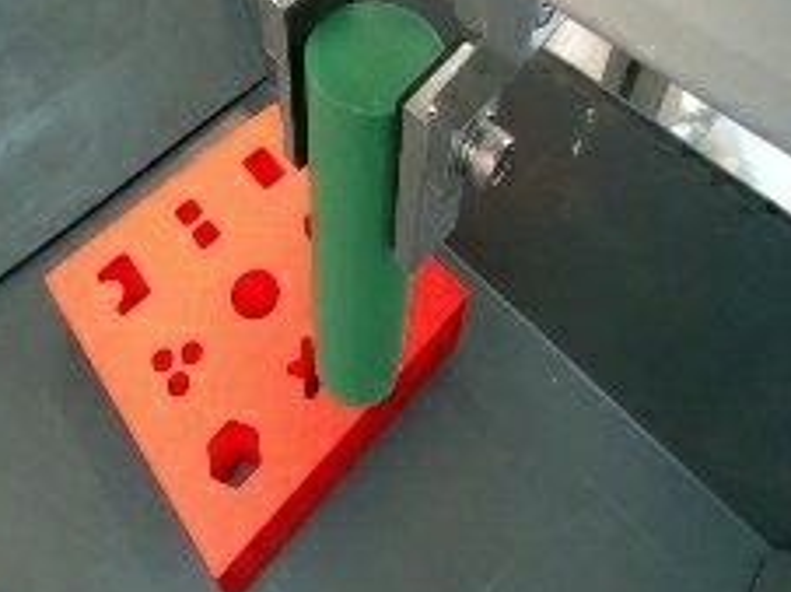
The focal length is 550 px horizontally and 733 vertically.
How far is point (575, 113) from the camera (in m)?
0.38
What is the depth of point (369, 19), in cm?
13.1
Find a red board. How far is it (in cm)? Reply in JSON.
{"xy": [232, 324], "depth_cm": 39.3}
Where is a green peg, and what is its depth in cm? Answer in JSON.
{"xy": [365, 218], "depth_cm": 13.3}
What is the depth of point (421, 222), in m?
0.12
